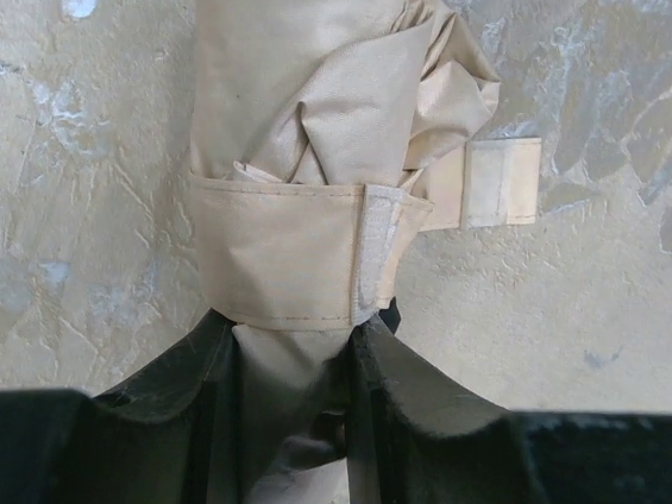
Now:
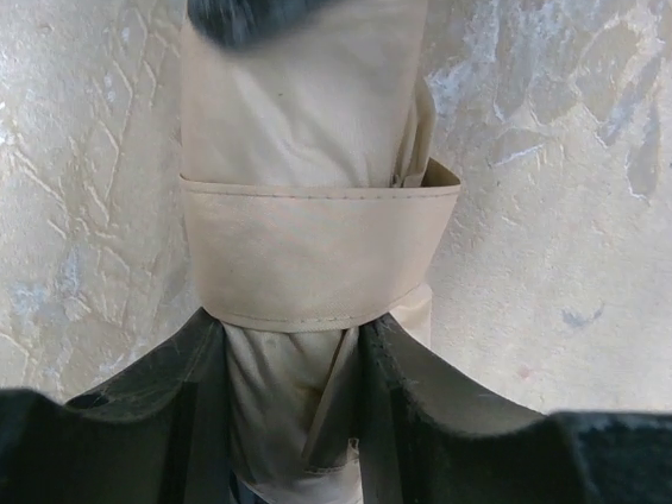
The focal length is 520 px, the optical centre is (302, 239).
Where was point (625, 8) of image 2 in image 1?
out of view
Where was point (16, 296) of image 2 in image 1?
[94, 298]
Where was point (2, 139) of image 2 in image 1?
[105, 151]
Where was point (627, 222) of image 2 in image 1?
[653, 275]
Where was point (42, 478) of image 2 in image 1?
on the gripper
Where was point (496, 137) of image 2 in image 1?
[549, 189]
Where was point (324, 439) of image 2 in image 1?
moved
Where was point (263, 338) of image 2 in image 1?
moved
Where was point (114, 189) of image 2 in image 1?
hidden
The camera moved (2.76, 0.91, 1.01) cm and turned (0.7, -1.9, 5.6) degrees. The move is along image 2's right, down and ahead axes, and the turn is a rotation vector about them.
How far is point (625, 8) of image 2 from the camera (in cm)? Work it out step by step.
Match in image 1: out of view, so can't triangulate
Depth by eye: about 16.5 cm
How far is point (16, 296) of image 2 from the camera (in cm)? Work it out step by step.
Match in image 1: (94, 298)
Lens distortion: small
Without the rotation = (94, 298) rotated by (-0.7, 1.9, -5.6) degrees = (120, 323)
Disparity in x = 120 - 16 = 104 px
Pixels from centre = 120 - 302 = -182 px
Depth = (focal length * move right - pixels from centre * move ahead) / disparity = (520 * 2.76 - (-182) * 1.01) / 104 = (1435.2 - (-183.82)) / 104 = 1619.02 / 104 = 15.6 cm
